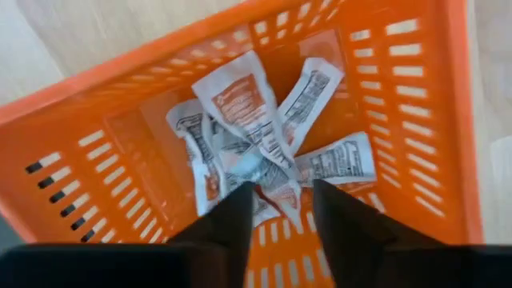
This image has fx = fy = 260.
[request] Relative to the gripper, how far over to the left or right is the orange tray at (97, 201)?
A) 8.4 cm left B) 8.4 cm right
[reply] A)
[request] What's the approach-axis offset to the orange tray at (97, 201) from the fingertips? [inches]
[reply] 0.3 in
